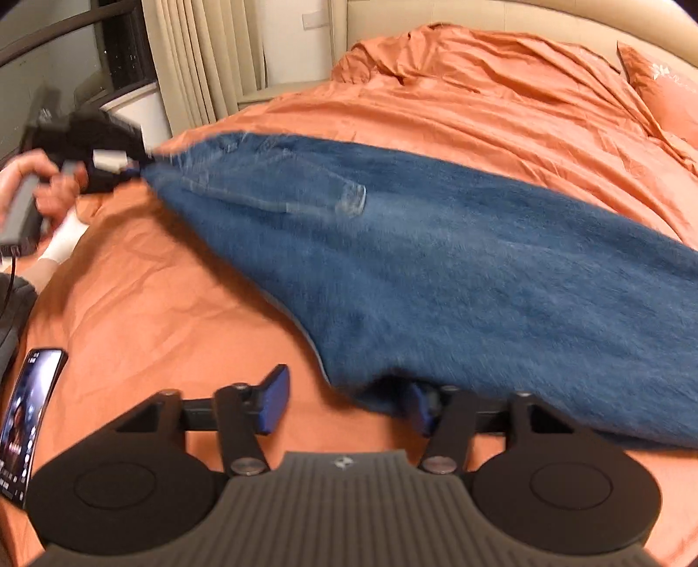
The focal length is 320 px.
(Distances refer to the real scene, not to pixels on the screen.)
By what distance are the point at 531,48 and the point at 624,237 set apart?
757 mm

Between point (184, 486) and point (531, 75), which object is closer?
point (184, 486)

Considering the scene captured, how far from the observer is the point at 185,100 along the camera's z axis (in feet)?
3.42

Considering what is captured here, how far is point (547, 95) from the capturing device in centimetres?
58.2

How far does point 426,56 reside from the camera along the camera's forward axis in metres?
0.73

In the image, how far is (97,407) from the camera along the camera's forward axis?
0.502 ft

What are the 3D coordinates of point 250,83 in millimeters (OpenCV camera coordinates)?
(-505, -1060, 1349)

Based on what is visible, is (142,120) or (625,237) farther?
(142,120)

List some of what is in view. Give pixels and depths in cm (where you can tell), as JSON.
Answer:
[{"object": "lit phone", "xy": [26, 414]}, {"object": "beige headboard", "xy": [480, 17]}, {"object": "orange bed cover", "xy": [480, 100], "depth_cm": 54.5}, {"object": "orange pillow", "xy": [667, 96]}]

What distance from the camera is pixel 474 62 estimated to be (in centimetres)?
65.6

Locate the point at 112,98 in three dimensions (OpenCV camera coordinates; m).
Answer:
(-0.983, -0.808, 0.894)

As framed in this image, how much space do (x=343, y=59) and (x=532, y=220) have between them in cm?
98.4

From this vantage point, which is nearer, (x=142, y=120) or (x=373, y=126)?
(x=373, y=126)

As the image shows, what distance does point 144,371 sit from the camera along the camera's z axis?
0.570 feet

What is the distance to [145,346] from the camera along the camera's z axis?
18.8 cm

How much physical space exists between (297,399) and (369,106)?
46.2cm

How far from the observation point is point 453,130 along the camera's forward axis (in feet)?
1.27

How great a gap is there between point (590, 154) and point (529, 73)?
453 mm
